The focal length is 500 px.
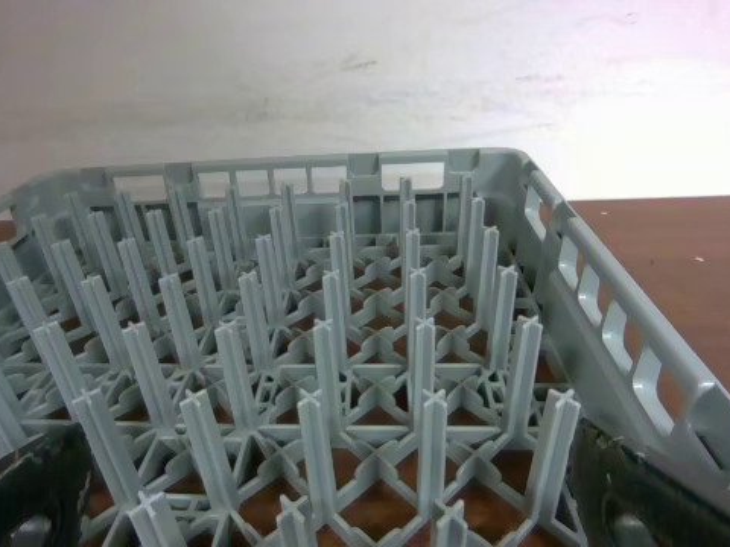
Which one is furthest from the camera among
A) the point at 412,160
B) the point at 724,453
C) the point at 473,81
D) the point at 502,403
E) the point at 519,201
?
the point at 473,81

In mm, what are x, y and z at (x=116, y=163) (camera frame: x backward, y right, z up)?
(-607, -316, 140)

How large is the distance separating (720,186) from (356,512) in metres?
0.585

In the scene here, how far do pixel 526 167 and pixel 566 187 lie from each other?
0.198 meters

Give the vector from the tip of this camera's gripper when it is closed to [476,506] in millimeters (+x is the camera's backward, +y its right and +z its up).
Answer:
(-170, 66, -90)

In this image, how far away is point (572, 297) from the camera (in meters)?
0.332

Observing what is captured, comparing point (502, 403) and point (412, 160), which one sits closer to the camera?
point (502, 403)

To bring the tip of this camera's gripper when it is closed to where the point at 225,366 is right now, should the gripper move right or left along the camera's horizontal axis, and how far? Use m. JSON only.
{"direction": "left", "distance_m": 0.071}

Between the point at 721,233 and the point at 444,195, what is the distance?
0.951 feet

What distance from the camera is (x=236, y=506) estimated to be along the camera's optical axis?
257 mm

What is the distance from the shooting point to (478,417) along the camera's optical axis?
31.2 centimetres

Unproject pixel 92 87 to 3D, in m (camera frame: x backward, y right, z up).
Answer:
(-0.560, -0.322, 0.220)

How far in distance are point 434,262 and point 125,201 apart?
31.2 centimetres

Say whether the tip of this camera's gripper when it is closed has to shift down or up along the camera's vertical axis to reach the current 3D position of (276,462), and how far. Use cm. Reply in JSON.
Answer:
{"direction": "down", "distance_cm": 7.4}

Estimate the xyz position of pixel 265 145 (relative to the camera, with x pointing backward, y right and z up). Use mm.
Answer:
(-591, -121, 155)

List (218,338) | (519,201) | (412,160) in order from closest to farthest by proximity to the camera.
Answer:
(218,338)
(519,201)
(412,160)

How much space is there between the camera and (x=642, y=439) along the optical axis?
242mm

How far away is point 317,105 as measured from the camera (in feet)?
1.859

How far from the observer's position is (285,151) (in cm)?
59.4

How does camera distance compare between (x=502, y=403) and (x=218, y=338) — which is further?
(x=502, y=403)

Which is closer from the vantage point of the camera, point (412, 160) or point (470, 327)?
point (470, 327)

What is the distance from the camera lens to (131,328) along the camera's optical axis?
0.263m

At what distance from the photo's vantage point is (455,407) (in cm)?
31.7

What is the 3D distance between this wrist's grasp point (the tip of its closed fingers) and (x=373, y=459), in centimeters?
19.4

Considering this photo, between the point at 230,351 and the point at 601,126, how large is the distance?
0.499 m

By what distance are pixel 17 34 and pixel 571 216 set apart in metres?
0.614

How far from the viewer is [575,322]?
0.324 meters
